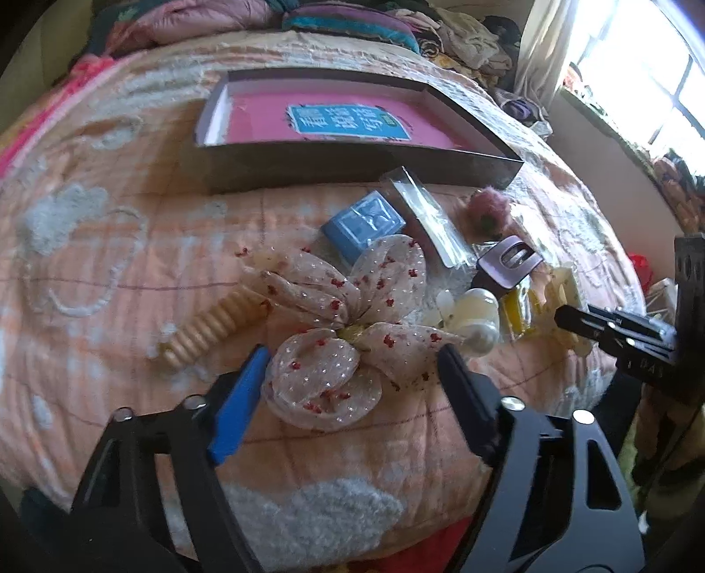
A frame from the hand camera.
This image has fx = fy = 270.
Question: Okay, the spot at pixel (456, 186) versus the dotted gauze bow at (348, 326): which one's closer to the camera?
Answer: dotted gauze bow at (348, 326)

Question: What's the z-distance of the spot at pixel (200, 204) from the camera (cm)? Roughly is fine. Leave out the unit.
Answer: 16

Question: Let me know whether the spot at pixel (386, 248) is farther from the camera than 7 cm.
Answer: yes

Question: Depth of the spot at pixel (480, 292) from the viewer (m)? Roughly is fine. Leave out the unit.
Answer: 0.13

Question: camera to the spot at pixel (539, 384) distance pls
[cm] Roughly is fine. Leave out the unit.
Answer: 15

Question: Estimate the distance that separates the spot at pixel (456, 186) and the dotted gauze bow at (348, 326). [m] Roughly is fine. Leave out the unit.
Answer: 0.18

